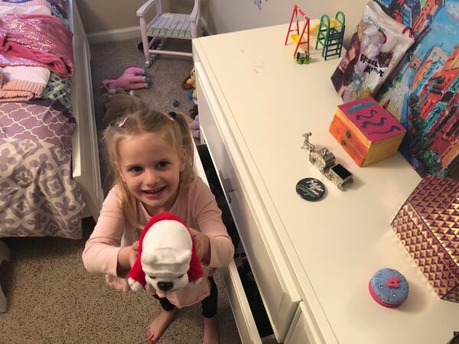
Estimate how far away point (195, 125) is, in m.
1.80
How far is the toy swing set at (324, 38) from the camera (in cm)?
99.3
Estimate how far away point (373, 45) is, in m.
0.81
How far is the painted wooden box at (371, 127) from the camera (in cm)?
73.4
